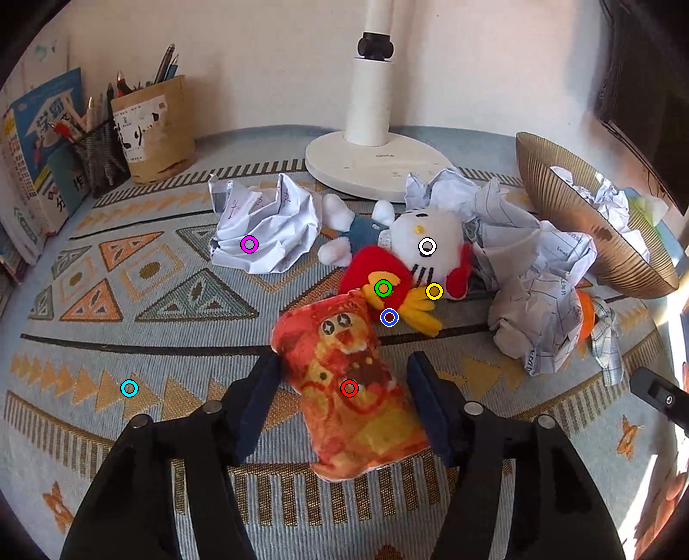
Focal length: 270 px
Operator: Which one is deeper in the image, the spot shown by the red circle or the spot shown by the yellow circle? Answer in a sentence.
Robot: The spot shown by the yellow circle is further away.
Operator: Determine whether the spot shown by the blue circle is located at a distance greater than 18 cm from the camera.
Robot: No
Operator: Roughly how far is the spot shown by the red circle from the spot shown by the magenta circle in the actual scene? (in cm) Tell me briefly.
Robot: Best guess: 8.8 cm.
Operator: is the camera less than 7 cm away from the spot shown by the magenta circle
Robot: No
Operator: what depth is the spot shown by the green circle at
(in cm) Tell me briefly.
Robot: 13.2 cm, roughly.
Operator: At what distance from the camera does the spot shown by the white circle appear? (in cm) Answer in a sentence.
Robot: The spot shown by the white circle sits about 13.3 cm away.
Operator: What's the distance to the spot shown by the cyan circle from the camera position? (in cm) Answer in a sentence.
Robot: The camera is 10.5 cm from the spot shown by the cyan circle.
